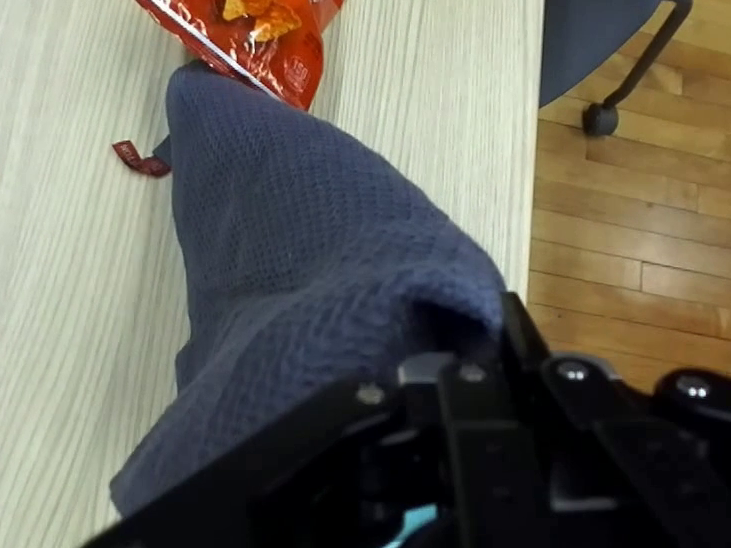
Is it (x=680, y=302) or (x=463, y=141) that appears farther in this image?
(x=680, y=302)

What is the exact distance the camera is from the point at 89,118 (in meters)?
0.475

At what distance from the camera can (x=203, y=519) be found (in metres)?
0.091

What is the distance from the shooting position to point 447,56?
53.7cm

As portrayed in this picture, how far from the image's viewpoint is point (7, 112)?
18.28 inches

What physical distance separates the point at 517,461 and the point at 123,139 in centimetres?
43.7

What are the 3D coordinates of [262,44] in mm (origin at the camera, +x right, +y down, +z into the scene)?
(-64, -141, 445)

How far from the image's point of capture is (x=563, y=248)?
132.4cm

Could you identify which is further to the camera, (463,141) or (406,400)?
(463,141)

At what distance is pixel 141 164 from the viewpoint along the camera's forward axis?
0.475m

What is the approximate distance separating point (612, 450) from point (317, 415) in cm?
4.3

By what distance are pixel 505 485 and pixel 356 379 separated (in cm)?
4.1

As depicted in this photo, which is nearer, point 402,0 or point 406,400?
point 406,400

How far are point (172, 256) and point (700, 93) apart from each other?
1.291m

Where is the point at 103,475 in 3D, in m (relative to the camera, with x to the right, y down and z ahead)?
(-0.157, 0.121, 0.436)

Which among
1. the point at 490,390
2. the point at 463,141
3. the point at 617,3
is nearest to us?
the point at 490,390

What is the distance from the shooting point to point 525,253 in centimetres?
52.0

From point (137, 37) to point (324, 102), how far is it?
13.4 cm

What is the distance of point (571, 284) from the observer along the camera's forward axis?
1.317 meters

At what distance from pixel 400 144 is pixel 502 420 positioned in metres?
0.423

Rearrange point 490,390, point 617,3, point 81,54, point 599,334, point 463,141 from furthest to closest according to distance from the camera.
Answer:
1. point 599,334
2. point 617,3
3. point 463,141
4. point 81,54
5. point 490,390

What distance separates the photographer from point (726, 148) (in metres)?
1.430

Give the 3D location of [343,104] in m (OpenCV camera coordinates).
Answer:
(-0.016, -0.120, 0.514)
